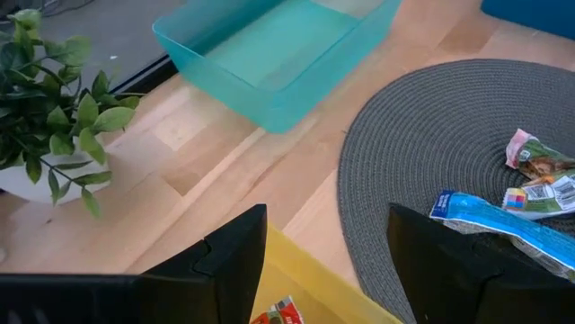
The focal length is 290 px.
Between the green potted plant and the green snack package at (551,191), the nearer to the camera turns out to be the green potted plant.
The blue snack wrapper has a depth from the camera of 21.8 cm.
